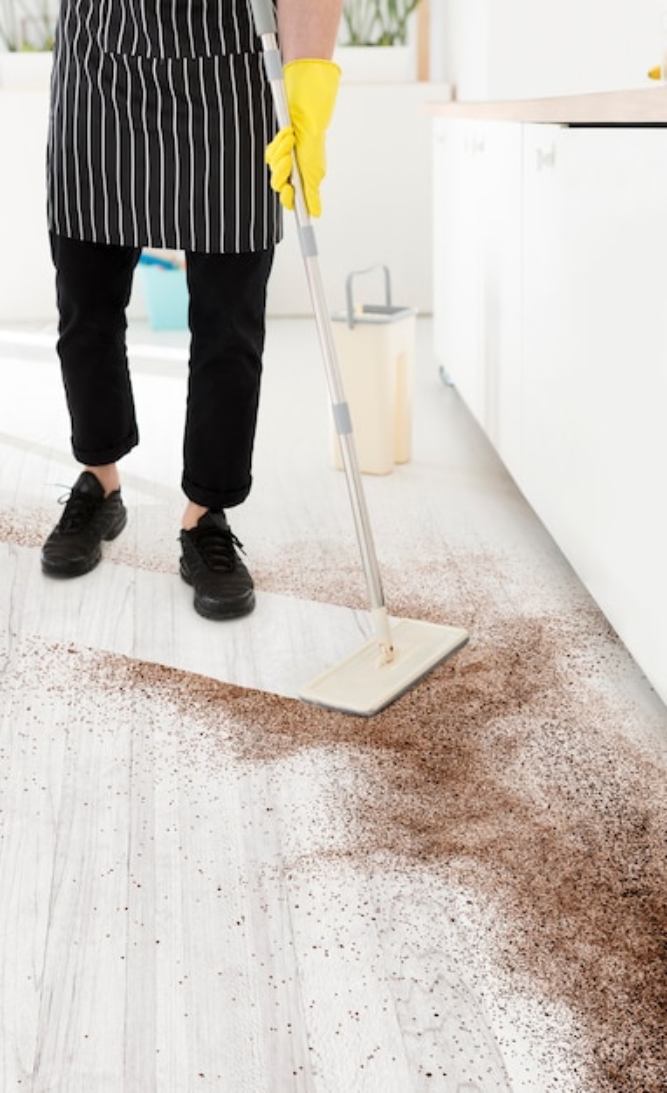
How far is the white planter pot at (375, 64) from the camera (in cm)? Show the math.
Endpoints: (336, 61), (415, 60)
Actual span ≈ 26.6 cm
Span in the image = √((415 - 336)² + (61 - 60)²) = 79 px
Focal length ≈ 1280 px
Distance = focal length × actual span / span in the image = 1280 × 26.6 / 79 = 431.0 cm
